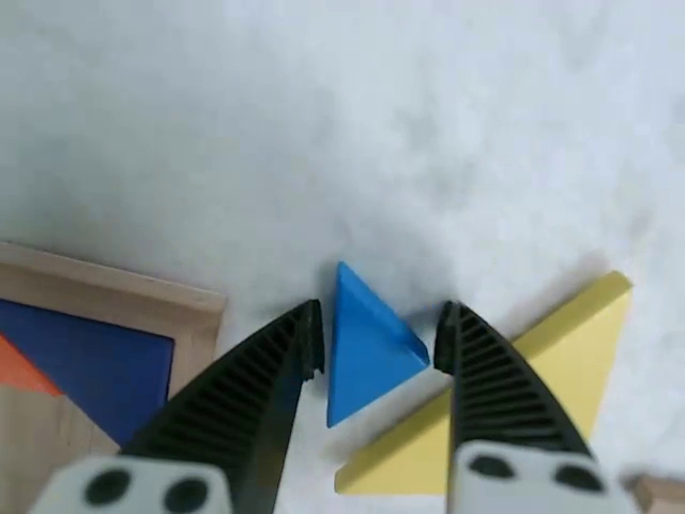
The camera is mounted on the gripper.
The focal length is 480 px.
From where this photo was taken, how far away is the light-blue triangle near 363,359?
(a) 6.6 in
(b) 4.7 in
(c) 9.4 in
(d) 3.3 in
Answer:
(b) 4.7 in
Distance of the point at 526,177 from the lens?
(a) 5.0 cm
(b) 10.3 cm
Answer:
(b) 10.3 cm
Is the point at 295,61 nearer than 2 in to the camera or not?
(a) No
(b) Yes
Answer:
(a) No
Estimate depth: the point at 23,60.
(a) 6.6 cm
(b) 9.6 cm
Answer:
(b) 9.6 cm
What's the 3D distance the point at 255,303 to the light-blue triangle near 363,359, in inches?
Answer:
1.2 in.
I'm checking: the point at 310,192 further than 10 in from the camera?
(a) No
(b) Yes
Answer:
(a) No
